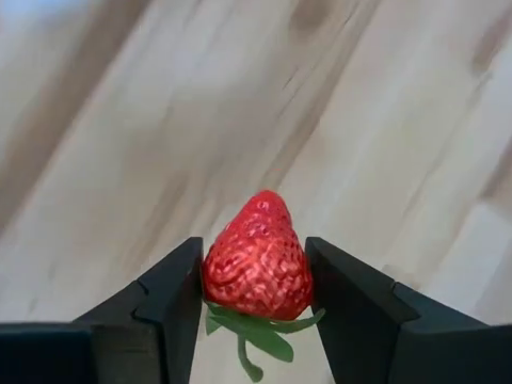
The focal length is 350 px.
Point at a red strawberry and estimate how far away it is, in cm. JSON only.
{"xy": [255, 266], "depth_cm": 8.7}
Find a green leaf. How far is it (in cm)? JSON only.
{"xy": [265, 339], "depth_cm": 9.6}
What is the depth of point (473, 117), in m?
0.21
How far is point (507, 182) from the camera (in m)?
0.22
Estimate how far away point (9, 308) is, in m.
0.15
